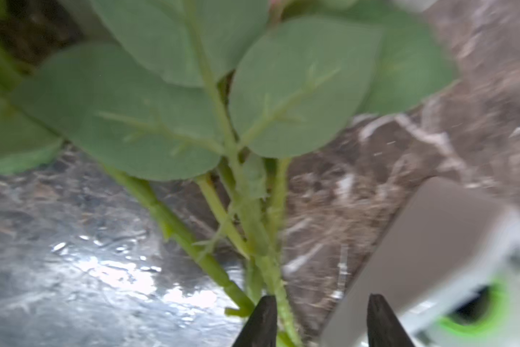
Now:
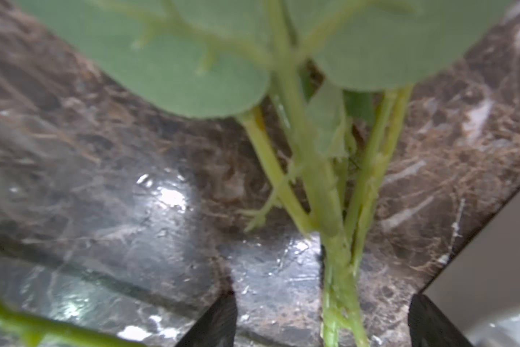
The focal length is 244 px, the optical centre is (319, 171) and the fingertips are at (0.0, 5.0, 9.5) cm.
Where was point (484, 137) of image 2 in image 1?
[351, 198]
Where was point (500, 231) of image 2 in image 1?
[380, 264]
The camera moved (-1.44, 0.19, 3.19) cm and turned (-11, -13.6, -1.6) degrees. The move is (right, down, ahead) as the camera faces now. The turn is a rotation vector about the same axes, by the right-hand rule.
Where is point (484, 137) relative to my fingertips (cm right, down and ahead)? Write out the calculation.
Same point in image 1: (351, 198)
Lens distortion: small
Without the rotation = (351, 198) rotated by (11, 13.6, 1.6) degrees = (413, 153)
Parallax in x = 413 - 484 = -71 px
Pixels from centre = 413 - 319 = 94 px
Depth = (focal length * move right - pixels from centre * move ahead) / parallax = (244 * (-1.44) - 94 * 3.19) / (-71) = (-351.36 - 299.86) / (-71) = -651.22 / (-71) = 9.2 cm
Right of the camera = (x - centre x) * depth / focal length = (484 - 319) * 9.2 / 244 = 6.2 cm
Down from the camera = (y - centre y) * depth / focal length = (137 - 171) * 9.2 / 244 = -1.3 cm
Offset = (right, down, depth) - fingertips = (6.2, -1.3, 9.2) - (0.0, 5.0, 9.5) = (6.2, -6.3, -0.3) cm
Between the fingers? no
